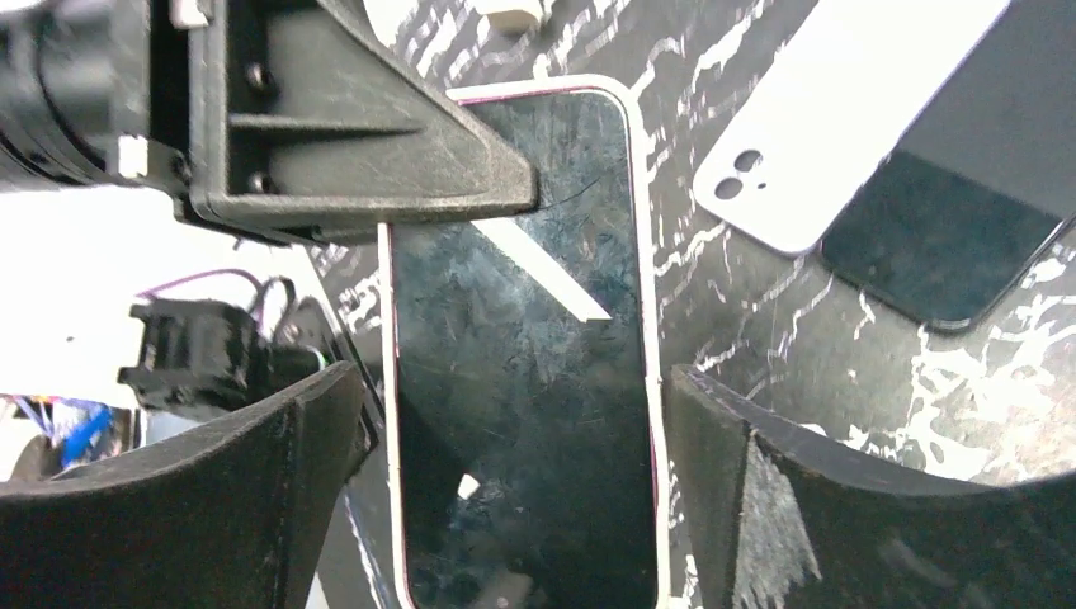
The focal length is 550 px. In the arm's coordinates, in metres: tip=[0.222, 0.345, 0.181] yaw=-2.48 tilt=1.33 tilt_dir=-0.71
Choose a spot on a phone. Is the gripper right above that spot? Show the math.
Phone: pixel (528, 462)
Where the gripper would land: (510, 375)
Gap right in the image: about 0.001 m
Gap up in the image: about -0.023 m
Image right, in the arm's axes = (cos(yaw), sin(yaw)) = (cos(-2.48), sin(-2.48)) = (-0.789, -0.614)
Image up, in the arm's axes = (-sin(yaw), cos(yaw)) = (0.614, -0.789)
Move = gap right * image right + gap up * image up = 0.001 * (-0.789, -0.614) + (-0.023) * (0.614, -0.789) = (-0.015, 0.018) m
New position = tip + move = (0.222, 0.345) + (-0.015, 0.018) = (0.207, 0.363) m
Length of the move = sqrt((-0.015)^2 + 0.018^2) = 0.023 m
Lined up (within 0.02 m)? 0.023 >= 0.02, so no
